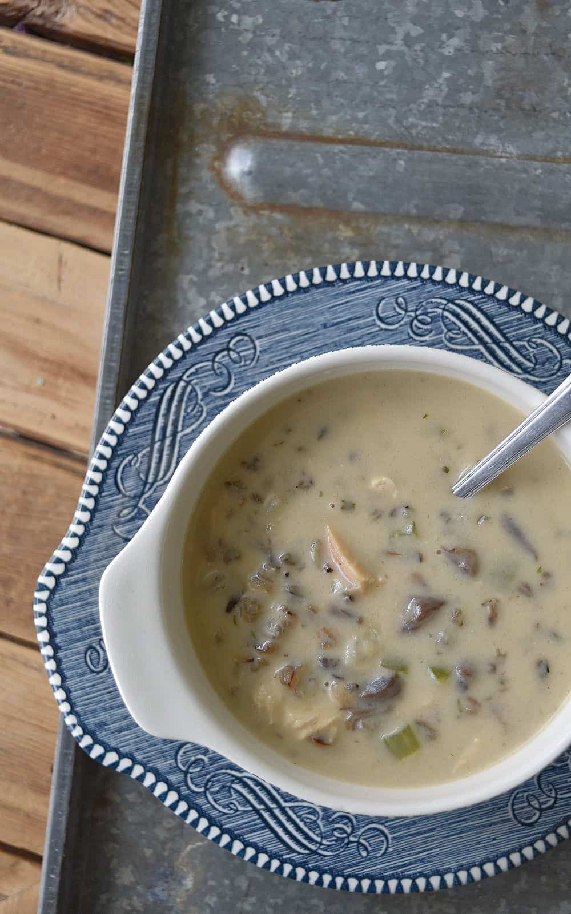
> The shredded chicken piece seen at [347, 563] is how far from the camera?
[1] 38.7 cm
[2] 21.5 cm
1
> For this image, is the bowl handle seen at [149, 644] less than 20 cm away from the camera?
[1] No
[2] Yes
1
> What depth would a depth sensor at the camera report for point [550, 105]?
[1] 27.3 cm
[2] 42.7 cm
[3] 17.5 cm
2
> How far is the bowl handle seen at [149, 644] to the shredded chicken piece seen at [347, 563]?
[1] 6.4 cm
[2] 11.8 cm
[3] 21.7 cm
1
